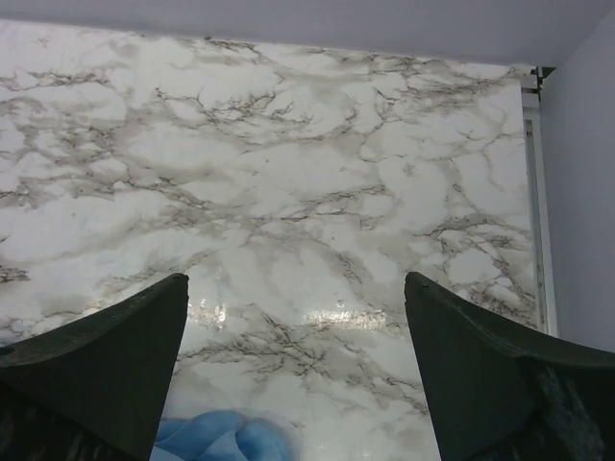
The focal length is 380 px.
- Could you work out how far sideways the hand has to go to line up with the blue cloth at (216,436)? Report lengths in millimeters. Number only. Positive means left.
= 85
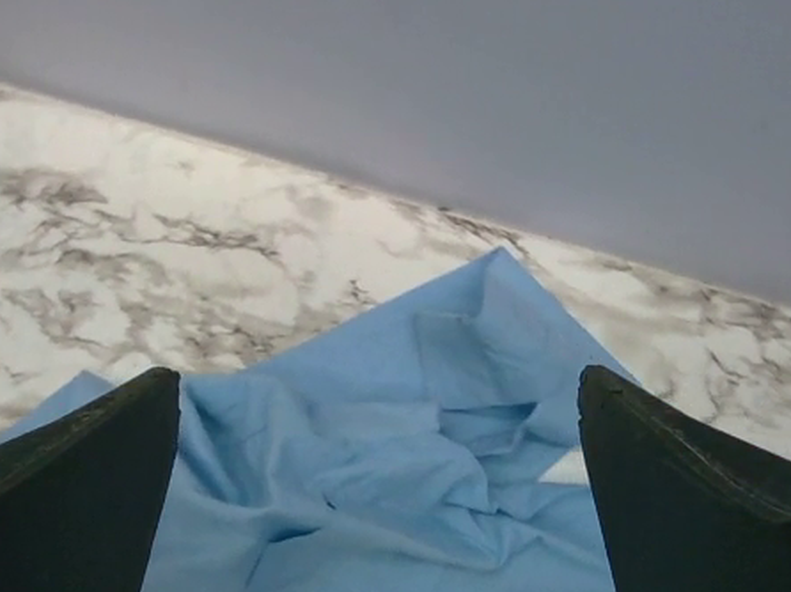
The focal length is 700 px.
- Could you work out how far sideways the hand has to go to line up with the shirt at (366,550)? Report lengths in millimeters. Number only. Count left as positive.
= 16
